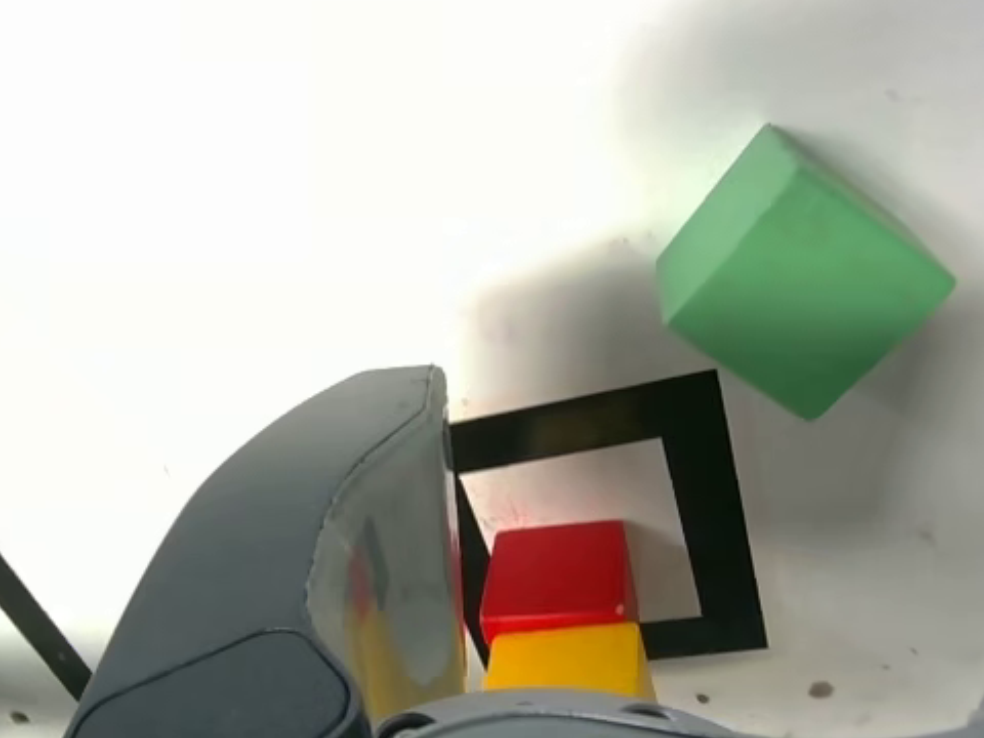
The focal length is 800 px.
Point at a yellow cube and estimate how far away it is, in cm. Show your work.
Position in the image: (599, 657)
Opposite edges: (490, 652), (645, 662)
Size in the image = √((645 − 490)² + (662 − 652)²) = 155 px
True size ≈ 4.2 cm
Distance from the camera = focal length × true size / size in the image = 800 × 4.2 / 155 = 21.7 cm
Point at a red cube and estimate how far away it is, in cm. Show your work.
Position in the image: (554, 575)
Opposite edges: (484, 588), (628, 567)
Size in the image = √((628 − 484)² + (588 − 567)²) = 146 px
True size ≈ 4.2 cm
Distance from the camera = focal length × true size / size in the image = 800 × 4.2 / 146 = 23.0 cm
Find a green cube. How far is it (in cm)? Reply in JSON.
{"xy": [786, 277], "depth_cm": 15.6}
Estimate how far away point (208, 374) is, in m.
0.244
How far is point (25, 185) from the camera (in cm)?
22.1
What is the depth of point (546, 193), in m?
0.197
